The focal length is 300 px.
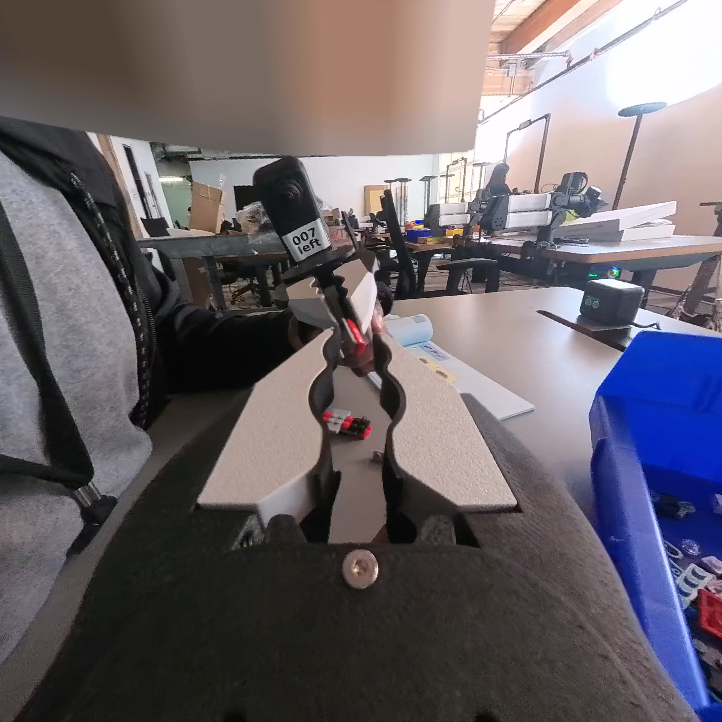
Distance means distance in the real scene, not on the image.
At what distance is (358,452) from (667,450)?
0.234m

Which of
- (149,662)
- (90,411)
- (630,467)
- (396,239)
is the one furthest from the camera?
(396,239)

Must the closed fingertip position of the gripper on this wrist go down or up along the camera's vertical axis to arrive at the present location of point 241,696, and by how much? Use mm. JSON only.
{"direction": "down", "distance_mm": 57}

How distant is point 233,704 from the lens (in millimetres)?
38

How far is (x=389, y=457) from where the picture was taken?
0.075 metres

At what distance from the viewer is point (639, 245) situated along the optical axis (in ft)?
3.809

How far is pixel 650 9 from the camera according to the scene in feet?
10.255

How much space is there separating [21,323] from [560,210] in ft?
4.979

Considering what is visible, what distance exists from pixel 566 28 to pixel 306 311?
6369 mm

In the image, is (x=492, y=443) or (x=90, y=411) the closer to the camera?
(x=492, y=443)

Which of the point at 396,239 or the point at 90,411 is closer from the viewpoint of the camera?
the point at 90,411

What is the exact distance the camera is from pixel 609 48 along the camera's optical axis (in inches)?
137.37

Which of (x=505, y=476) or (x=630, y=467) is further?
(x=630, y=467)

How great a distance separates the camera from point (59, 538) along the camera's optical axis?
0.169m

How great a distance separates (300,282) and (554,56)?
6.114 metres

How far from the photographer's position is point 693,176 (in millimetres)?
2990

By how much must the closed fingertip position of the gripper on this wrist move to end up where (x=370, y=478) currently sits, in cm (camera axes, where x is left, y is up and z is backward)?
(-0.9, -10.7, -8.6)

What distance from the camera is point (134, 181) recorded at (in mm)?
4927

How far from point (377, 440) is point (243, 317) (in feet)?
0.713

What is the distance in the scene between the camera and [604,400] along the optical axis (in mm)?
229

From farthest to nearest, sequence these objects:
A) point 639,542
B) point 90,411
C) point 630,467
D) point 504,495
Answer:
point 90,411, point 630,467, point 639,542, point 504,495

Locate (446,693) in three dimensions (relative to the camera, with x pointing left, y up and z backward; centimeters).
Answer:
(-1.1, -4.3, -3.9)

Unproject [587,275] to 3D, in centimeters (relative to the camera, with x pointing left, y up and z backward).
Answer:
(-88.5, 33.4, -118.3)

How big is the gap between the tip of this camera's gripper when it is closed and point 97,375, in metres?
0.179

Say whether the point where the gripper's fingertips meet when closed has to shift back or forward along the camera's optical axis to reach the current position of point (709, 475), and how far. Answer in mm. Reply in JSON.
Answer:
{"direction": "forward", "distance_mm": 64}

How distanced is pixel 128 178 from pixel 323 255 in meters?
6.473

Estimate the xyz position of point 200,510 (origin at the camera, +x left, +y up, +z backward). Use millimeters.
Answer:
(33, -31, -62)
